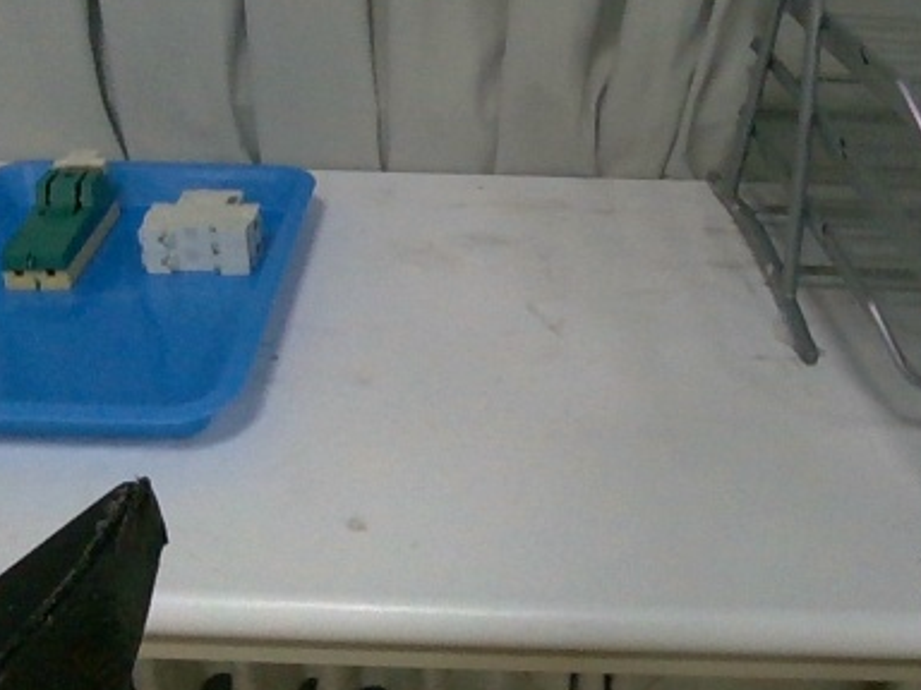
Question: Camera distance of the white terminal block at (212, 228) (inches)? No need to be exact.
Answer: 25

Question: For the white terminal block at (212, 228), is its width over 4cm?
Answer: Yes.

